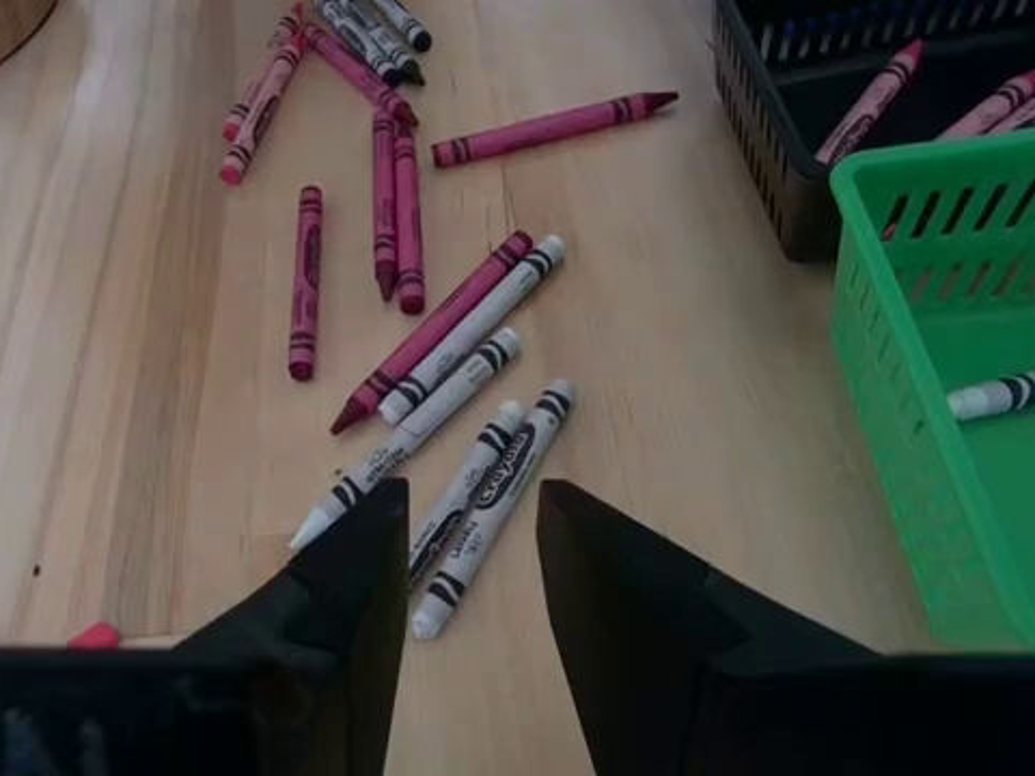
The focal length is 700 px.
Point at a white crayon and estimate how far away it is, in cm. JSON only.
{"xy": [505, 486], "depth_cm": 19.2}
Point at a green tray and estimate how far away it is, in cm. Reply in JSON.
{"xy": [969, 251], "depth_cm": 17.8}
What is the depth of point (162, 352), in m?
0.248
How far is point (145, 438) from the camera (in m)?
0.231
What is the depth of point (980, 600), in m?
0.126
